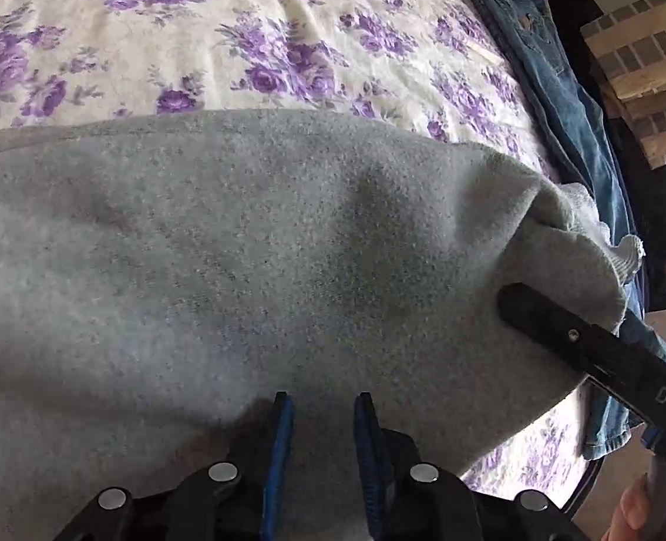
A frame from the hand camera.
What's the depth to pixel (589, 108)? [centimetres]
36.2 cm.
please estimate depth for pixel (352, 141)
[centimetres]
13.7 cm.
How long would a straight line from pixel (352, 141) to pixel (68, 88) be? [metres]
0.120 m.
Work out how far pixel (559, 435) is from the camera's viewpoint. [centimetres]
22.2 cm.
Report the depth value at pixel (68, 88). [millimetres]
103 mm.
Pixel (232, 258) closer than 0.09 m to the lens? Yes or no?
No.
